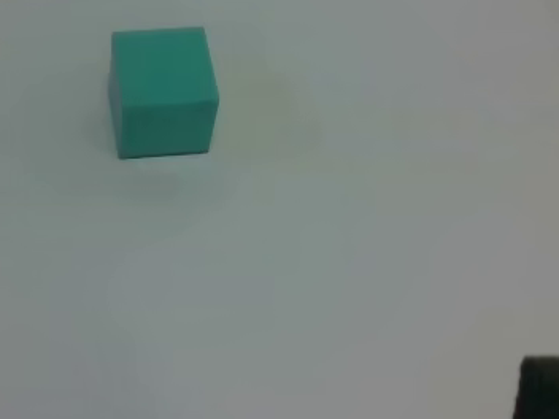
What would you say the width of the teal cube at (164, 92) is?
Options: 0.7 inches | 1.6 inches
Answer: 1.6 inches
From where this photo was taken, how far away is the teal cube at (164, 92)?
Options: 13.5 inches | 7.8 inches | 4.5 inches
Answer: 13.5 inches
